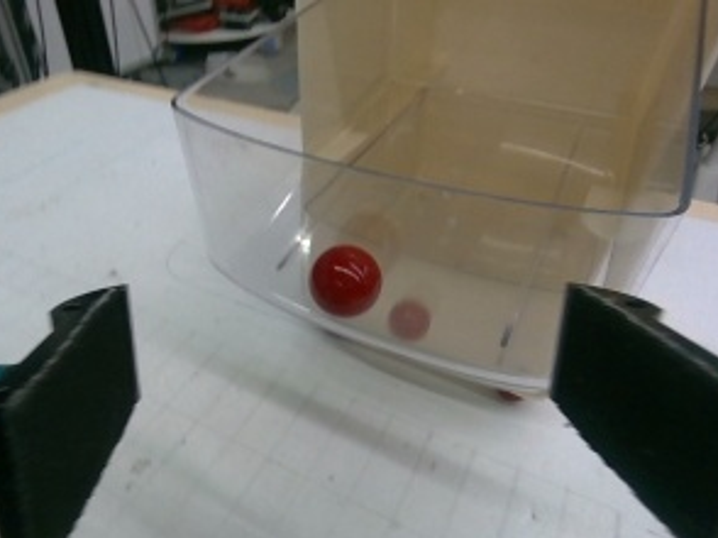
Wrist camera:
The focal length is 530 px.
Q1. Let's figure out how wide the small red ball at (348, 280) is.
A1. 16 mm

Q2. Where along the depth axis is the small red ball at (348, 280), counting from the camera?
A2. 120 mm

